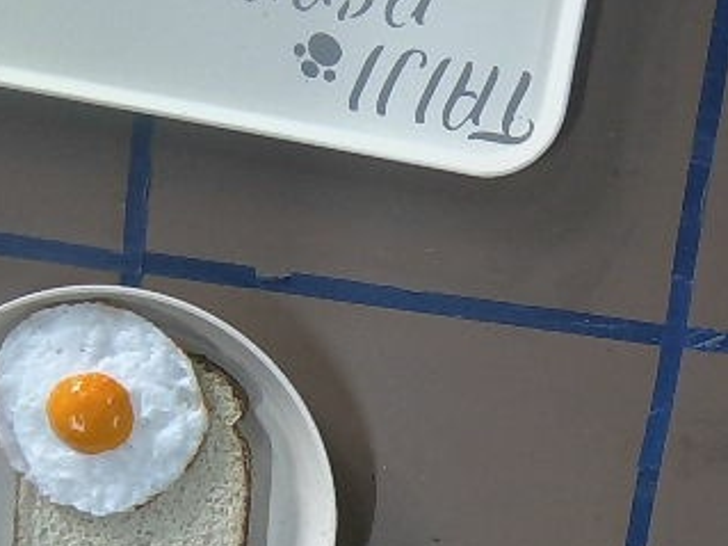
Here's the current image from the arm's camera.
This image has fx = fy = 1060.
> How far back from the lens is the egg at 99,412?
The z-distance from the camera to the egg at 99,412 is 448 millimetres.
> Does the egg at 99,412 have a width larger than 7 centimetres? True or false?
true
